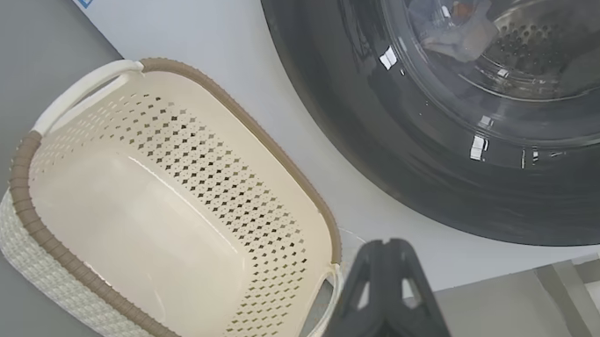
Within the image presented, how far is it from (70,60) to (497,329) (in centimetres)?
97.7

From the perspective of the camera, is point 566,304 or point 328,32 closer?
point 328,32

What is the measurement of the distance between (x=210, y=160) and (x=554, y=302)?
50.66 inches

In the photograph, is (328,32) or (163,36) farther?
(163,36)

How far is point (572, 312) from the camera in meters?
1.231

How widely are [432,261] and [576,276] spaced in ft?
3.710

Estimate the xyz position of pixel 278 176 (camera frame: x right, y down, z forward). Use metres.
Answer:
(-0.022, 0.010, 0.501)

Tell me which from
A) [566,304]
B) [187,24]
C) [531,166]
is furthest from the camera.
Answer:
[566,304]

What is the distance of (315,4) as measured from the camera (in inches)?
13.98

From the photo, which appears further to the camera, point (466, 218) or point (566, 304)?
point (566, 304)

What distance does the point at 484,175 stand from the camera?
37.5cm

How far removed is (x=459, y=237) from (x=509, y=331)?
70.9cm

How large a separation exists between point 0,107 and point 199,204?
0.208 metres

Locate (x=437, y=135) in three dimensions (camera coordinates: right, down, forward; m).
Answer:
(0.127, -0.030, 0.382)

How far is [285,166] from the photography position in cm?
49.3

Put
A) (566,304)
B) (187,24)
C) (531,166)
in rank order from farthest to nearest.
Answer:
(566,304), (187,24), (531,166)

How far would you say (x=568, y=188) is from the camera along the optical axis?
33.8cm

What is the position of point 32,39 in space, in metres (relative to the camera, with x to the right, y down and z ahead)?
(-0.267, -0.130, 0.494)

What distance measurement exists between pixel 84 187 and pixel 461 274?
0.427 m

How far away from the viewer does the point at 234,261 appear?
0.561m

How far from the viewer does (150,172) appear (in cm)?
53.1

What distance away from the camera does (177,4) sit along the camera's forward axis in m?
0.455

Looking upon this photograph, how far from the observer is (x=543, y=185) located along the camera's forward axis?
351 millimetres
